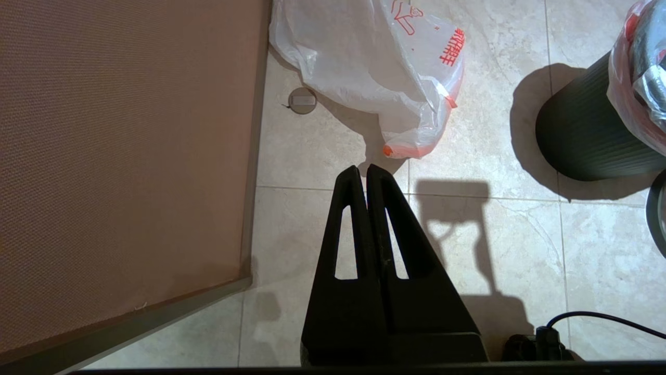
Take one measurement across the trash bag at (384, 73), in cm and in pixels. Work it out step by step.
True span ~ 39.0 cm
Endpoints: (271, 20), (455, 107)
Span in the image = sqrt((455 - 271)**2 + (107 - 20)**2) = 204 px
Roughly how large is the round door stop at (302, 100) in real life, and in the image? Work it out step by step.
True span ~ 5.9 cm
Endpoints: (302, 87), (302, 114)
Span in the image = 114 - 87 = 27 px
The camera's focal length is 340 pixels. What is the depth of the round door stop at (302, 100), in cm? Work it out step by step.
Distance from the camera = focal length * true span / span in the image = 340 * 5.9 / 27 = 74.3 cm
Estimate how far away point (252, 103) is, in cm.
62.5
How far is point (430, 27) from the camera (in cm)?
68.3
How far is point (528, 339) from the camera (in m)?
0.58
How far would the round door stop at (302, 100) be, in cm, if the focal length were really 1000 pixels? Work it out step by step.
Distance from the camera = focal length * true span / span in the image = 1000 * 5.9 / 27 = 218.5 cm
